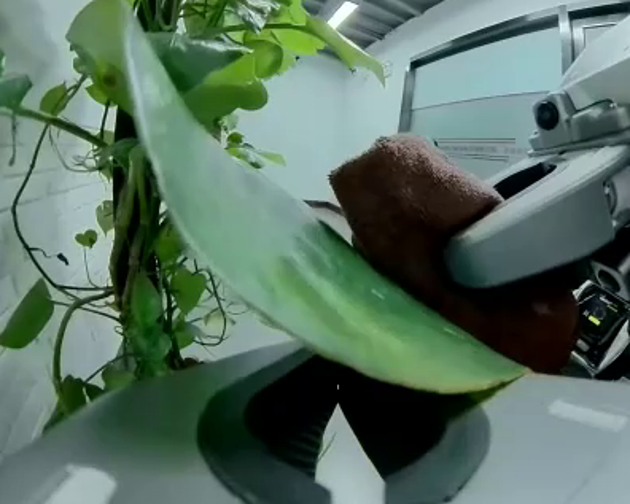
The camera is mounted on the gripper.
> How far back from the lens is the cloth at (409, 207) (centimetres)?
9 centimetres
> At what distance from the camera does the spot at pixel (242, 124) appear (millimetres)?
3688 millimetres
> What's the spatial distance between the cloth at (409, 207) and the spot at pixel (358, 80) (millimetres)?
4842 millimetres
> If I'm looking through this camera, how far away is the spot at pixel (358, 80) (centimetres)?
370 centimetres
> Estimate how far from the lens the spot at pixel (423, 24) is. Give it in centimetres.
215 centimetres
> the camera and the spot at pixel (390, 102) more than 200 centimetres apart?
yes
